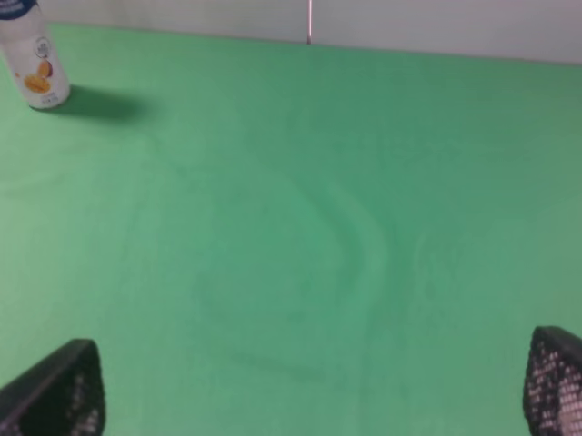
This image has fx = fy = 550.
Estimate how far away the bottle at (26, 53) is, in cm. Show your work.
Physical span ≈ 4.6 cm
Edges: (7, 61), (52, 44)
Span in pixels = √((52 - 7)² + (61 - 44)²) = 48 px
Distance = focal length · physical span / span in pixels = 550 · 4.6 / 48 = 52.7 cm
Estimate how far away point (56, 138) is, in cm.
55.6
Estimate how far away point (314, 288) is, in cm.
43.1
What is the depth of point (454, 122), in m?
0.58
